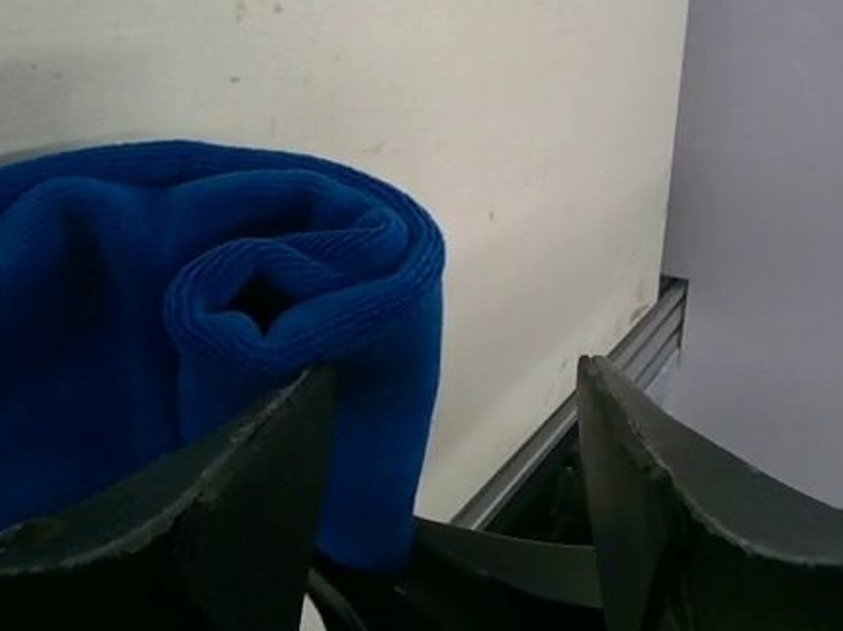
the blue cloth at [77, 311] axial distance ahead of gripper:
23 mm.
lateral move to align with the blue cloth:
89 mm left.
